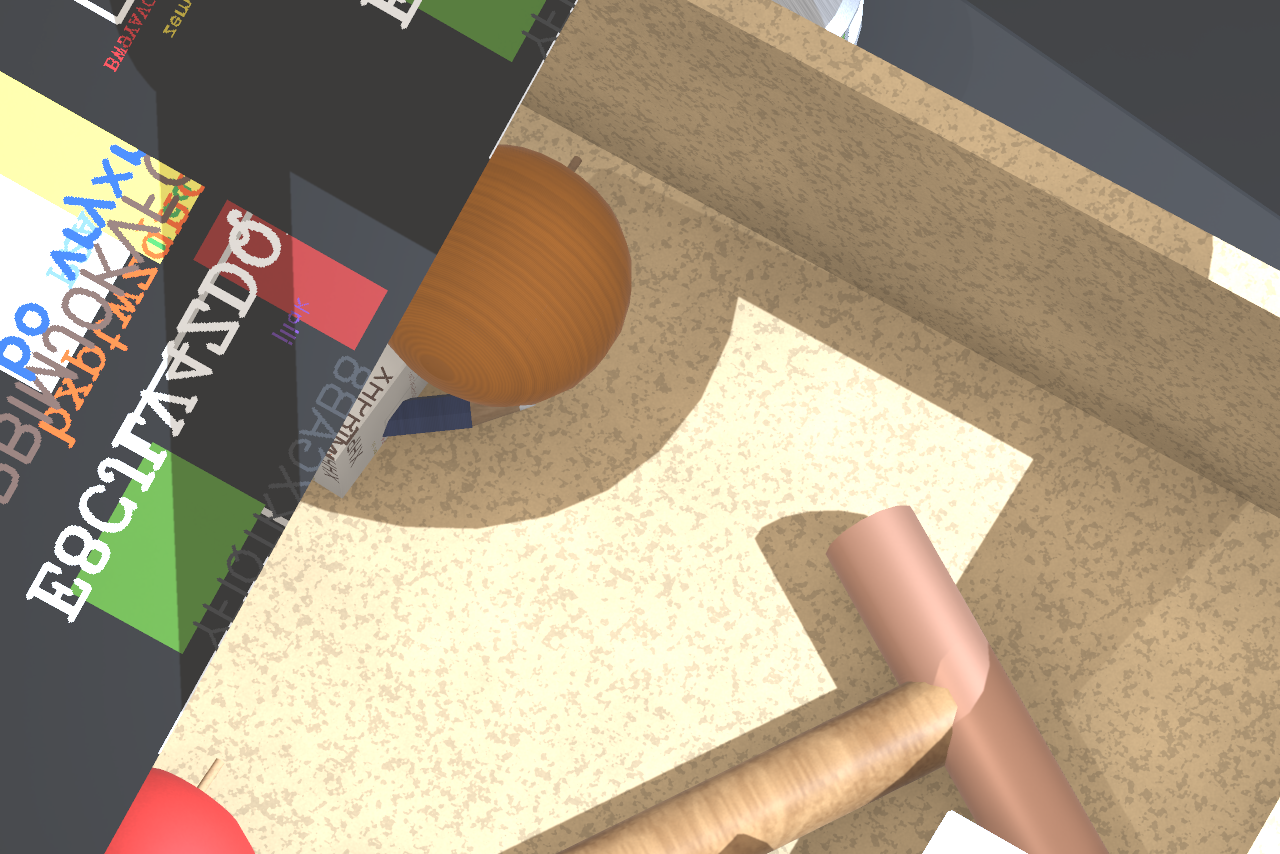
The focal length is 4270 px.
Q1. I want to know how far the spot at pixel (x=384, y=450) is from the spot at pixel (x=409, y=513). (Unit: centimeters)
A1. approx. 2.0 cm

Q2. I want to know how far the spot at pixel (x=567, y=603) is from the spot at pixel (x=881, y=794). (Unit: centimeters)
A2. approx. 10.4 cm

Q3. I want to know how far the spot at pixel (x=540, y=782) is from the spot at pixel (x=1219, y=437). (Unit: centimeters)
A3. approx. 20.5 cm

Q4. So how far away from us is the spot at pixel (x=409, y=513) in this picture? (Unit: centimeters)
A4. approx. 117.7 cm

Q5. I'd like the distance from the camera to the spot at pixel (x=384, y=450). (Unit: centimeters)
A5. approx. 118.4 cm

